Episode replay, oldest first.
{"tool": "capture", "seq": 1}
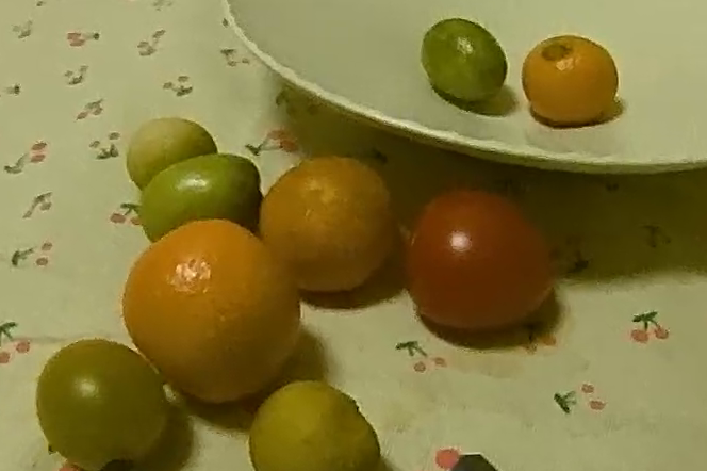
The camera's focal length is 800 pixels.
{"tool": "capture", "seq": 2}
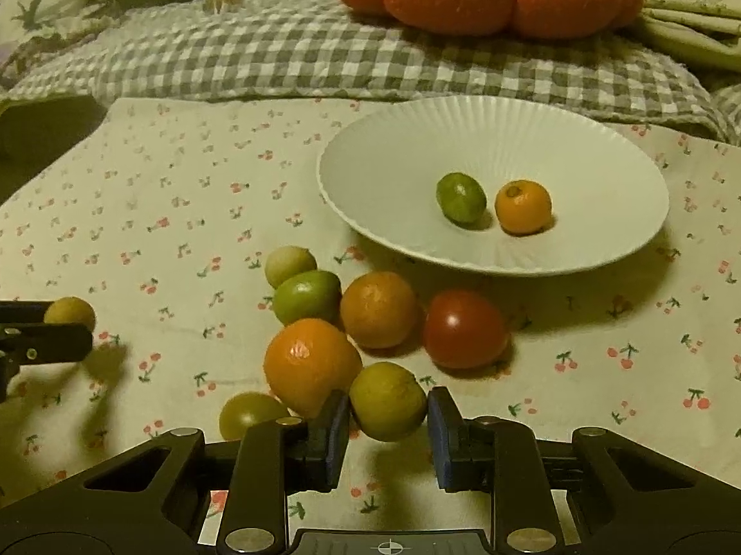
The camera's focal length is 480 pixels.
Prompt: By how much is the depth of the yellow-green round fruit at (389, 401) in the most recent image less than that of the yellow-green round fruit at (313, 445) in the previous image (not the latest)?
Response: 2.2 centimeters

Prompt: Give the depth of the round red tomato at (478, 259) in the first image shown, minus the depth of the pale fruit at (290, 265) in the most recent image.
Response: -5.6 centimeters

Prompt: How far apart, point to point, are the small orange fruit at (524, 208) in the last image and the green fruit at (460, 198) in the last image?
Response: 3.7 centimeters

